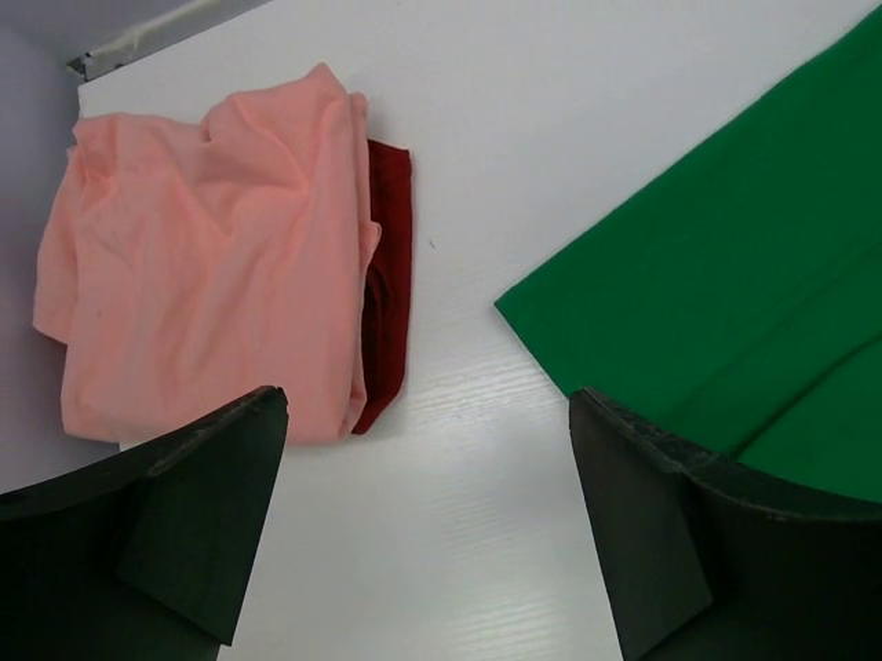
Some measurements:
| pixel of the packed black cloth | not visible |
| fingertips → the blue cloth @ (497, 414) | not in this picture |
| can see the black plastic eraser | no |
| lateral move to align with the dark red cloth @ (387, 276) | 3.2 cm left |
